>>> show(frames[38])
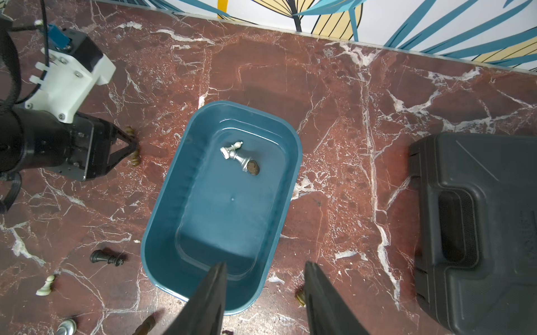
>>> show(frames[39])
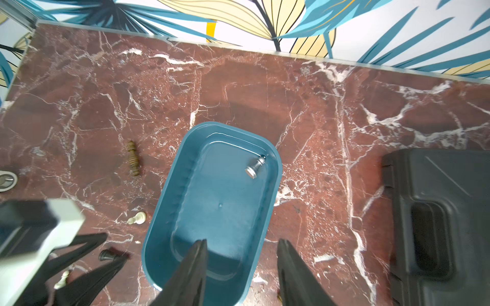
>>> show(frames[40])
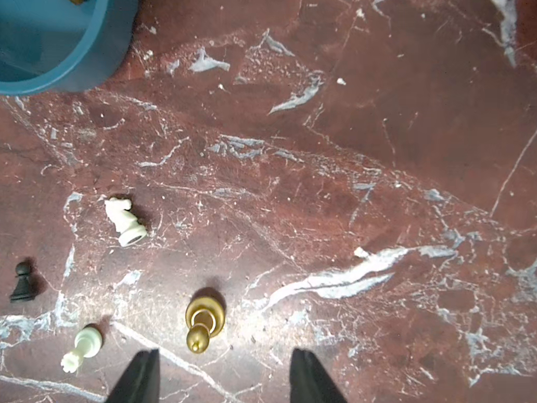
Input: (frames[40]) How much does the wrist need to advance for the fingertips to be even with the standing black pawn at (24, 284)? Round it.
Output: 12cm
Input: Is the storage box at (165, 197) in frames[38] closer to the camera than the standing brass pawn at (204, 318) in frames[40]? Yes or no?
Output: no
